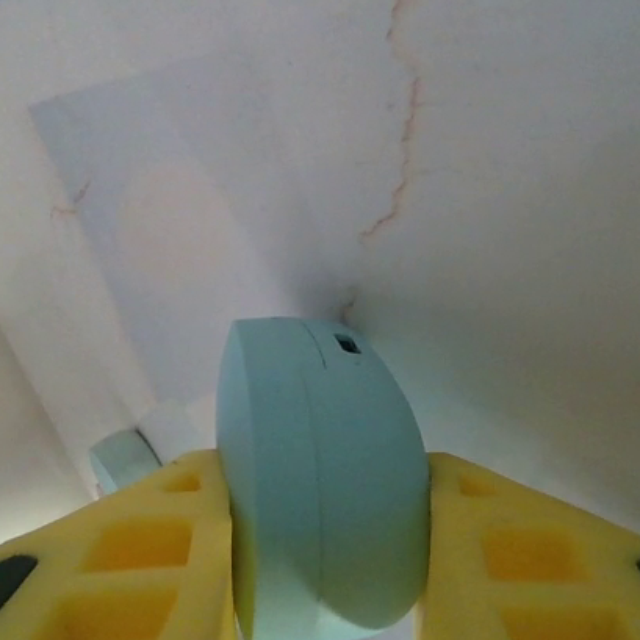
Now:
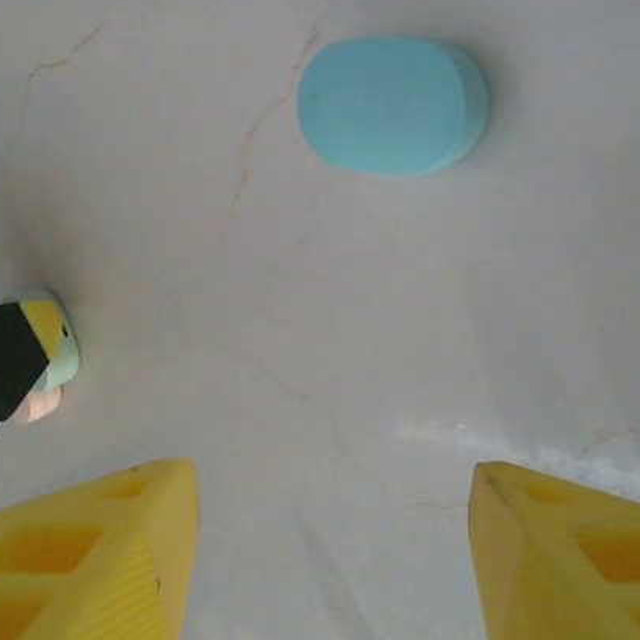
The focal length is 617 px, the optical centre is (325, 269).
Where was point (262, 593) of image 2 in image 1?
out of view
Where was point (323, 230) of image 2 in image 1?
hidden
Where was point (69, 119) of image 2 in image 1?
[97, 275]
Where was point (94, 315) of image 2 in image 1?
hidden
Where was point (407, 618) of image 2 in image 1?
out of view
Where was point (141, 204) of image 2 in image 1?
[190, 400]
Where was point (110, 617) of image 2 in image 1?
on the gripper
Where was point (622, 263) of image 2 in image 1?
out of view
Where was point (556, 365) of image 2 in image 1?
out of view
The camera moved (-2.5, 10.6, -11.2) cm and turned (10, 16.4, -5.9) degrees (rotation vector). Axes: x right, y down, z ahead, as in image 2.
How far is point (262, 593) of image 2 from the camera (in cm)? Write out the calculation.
Same point in image 1: out of view, so can't triangulate
Estimated depth ≈ 32.0 cm
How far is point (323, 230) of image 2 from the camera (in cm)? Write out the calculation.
Same point in image 1: hidden, so can't triangulate
Estimated depth ≈ 23.7 cm
